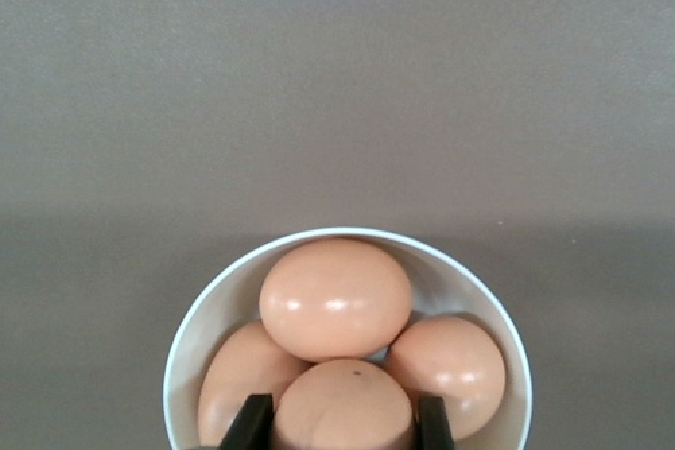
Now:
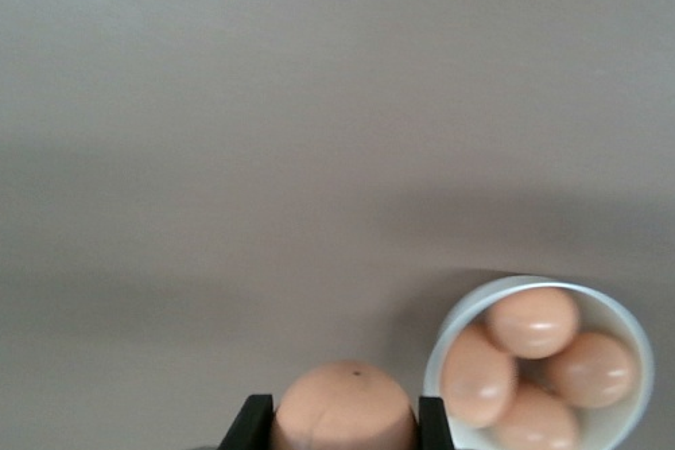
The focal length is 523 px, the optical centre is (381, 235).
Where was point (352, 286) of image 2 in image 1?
[86, 270]
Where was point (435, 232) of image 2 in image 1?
[198, 178]
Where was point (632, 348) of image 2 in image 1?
[499, 334]
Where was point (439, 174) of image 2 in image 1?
[191, 87]
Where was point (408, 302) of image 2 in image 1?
[174, 290]
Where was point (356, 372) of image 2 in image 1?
moved
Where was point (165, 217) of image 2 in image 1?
out of view
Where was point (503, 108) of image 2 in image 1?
out of view
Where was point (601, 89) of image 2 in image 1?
out of view
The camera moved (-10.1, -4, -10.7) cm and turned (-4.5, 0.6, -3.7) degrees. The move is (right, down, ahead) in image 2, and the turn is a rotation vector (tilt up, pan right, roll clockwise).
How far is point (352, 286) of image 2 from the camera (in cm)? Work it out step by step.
In image 1: (86, 270)
Lens distortion: small
With the camera's turn undone = (86, 270) rotated by (4.5, -0.6, 3.7) degrees = (79, 210)
Disparity in x = 79 − 352 = -273 px
Pixels from centre = 79 − 381 = -302 px
Depth = (focal length × move right − pixels from centre × move ahead) ÷ disparity = (523 × (-10.1) − (-302) × (-10.7)) ÷ (-273) = (-5282.3 − 3231.4) ÷ (-273) = -8513.7 ÷ (-273) = 31.2 cm
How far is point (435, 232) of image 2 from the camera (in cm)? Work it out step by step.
In image 1: (198, 178)
Lens distortion: small
With the camera's turn undone = (198, 178) rotated by (4.5, -0.6, 3.7) degrees = (195, 124)
Disparity in x = 195 − 435 = -240 px
Pixels from centre = 195 − 381 = -186 px
Depth = (focal length × move right − pixels from centre × move ahead) ÷ disparity = (523 × (-10.1) − (-186) × (-10.7)) ÷ (-240) = (-5282.3 − 1990.2) ÷ (-240) = -7272.5 ÷ (-240) = 30.3 cm
